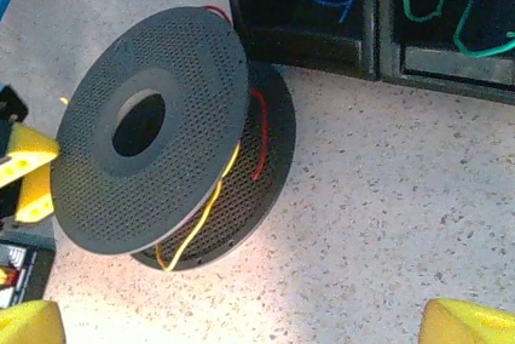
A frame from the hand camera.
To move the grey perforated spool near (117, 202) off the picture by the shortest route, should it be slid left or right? left
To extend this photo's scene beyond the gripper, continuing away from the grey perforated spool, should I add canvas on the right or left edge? right
